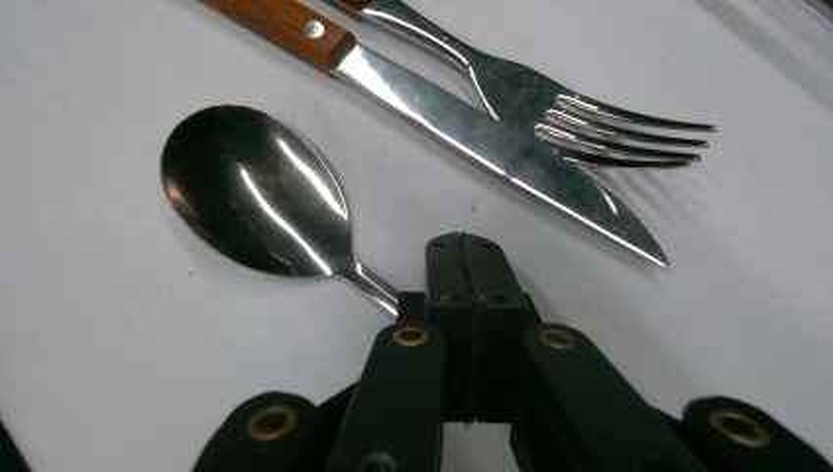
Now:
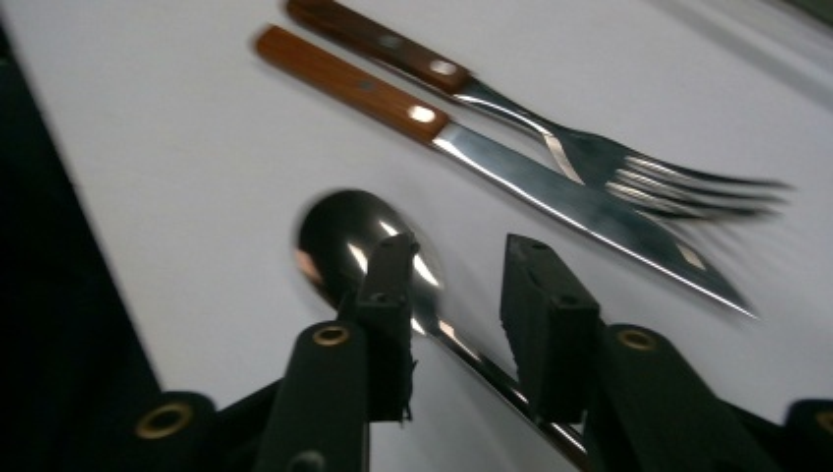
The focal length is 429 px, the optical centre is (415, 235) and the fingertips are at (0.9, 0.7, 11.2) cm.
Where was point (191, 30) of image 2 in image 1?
out of view
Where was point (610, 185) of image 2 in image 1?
[531, 124]
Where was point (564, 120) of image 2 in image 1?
[485, 45]
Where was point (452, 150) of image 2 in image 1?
[356, 78]
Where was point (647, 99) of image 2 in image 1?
[575, 25]
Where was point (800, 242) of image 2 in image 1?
[715, 187]
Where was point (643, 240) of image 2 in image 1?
[564, 187]
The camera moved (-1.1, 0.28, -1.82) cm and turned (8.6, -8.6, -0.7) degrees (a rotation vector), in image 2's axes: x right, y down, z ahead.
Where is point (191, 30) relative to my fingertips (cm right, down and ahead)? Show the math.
In image 1: out of view, so can't triangulate
Depth by eye ~ 20.5 cm
Right of the camera ~ -10.9 cm
Down from the camera ~ -9.9 cm
Offset = (right, down, depth) - fingertips = (-10.9, -9.9, 20.5) - (0.9, 0.7, 11.2) = (-11.8, -10.6, 9.3) cm
Between the fingers? no
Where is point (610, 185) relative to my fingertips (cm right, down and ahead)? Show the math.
In image 1: (531, 124)
Lens distortion: small
Without the rotation = (531, 124) rotated by (-8.6, 8.6, 0.7) degrees = (600, 189)
Parallax in x = 600 - 610 = -10 px
Pixels from centre = 600 - 415 = 185 px
Depth = (focal length * move right - pixels from centre * move ahead) / parallax = (429 * (-1.1) - 185 * (-1.82)) / (-10) = (-471.9 - (-336.7)) / (-10) = -135.2 / (-10) = 13.5 cm
Right of the camera = (x - centre x) * depth / focal length = (610 - 415) * 13.5 / 429 = 6.1 cm
Down from the camera = (y - centre y) * depth / focal length = (185 - 235) * 13.5 / 429 = -1.6 cm
Offset = (right, down, depth) - fingertips = (6.1, -1.6, 13.5) - (0.9, 0.7, 11.2) = (5.2, -2.3, 2.3) cm
Between the fingers? no
